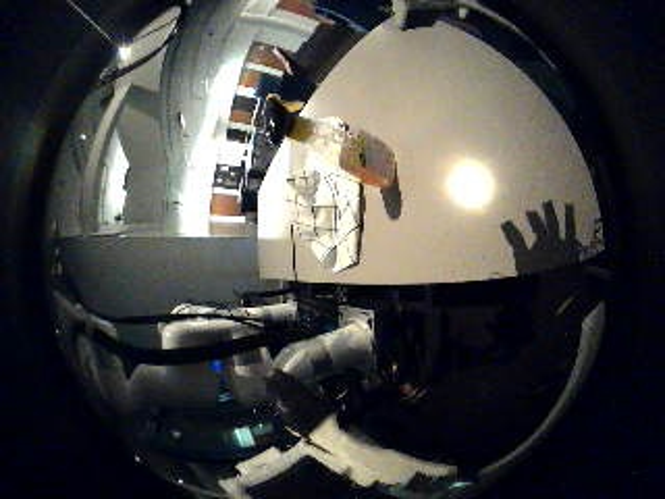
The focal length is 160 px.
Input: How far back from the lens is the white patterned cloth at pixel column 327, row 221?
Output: Approximately 15.1 inches
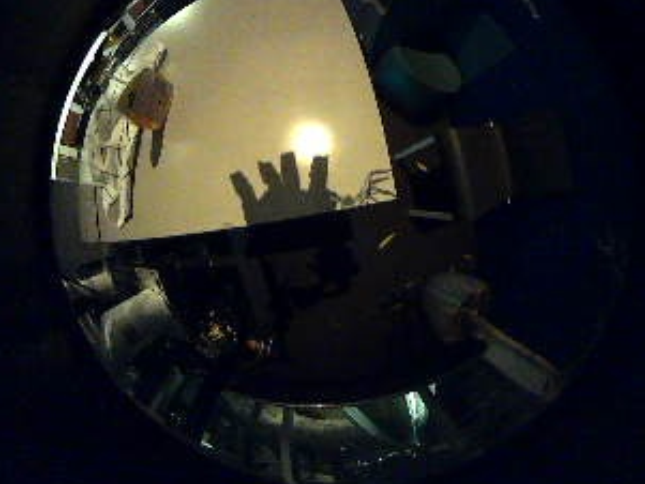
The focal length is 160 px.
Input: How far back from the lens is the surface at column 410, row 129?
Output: Approximately 33.8 inches
